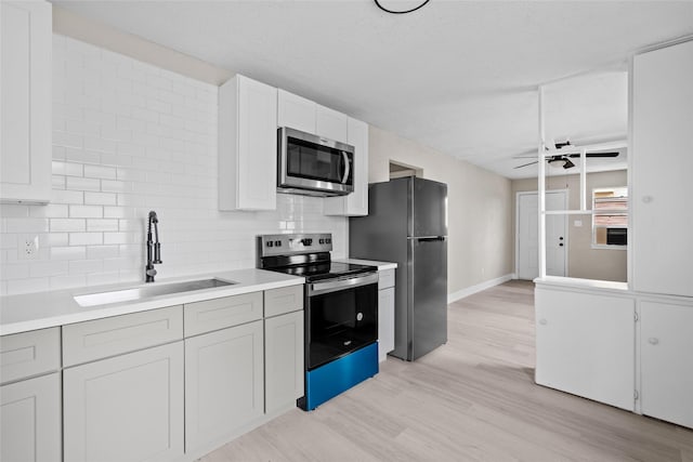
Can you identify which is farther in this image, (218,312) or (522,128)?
(522,128)

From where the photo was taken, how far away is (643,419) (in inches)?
86.4

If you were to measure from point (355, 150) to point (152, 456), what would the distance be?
2.64 m

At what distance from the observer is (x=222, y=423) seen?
1.88 meters

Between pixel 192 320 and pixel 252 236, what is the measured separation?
1.04 metres

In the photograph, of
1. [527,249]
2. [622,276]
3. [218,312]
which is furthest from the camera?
[527,249]

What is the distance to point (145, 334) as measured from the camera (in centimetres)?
158

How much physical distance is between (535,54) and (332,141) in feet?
5.21

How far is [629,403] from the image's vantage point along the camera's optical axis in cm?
228

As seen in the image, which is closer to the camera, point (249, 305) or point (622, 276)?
point (249, 305)

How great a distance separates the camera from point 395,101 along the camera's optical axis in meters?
3.15

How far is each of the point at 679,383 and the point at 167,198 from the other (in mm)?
3509

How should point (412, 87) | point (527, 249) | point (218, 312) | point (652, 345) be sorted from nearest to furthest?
point (218, 312) < point (652, 345) < point (412, 87) < point (527, 249)

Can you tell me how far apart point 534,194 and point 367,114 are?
5928mm

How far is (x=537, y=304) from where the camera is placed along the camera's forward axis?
8.78 feet

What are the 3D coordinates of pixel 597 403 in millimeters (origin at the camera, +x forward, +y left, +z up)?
(2408, -1816, -1247)

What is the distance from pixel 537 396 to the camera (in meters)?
2.50

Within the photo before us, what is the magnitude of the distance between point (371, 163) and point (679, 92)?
2526mm

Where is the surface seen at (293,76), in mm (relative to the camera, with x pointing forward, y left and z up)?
(2633, 416, 1226)

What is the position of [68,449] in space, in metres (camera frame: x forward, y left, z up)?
(1.37, 1.14, -0.90)

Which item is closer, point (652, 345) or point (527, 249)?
point (652, 345)

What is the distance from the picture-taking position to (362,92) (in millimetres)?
2953

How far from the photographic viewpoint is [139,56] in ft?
6.88
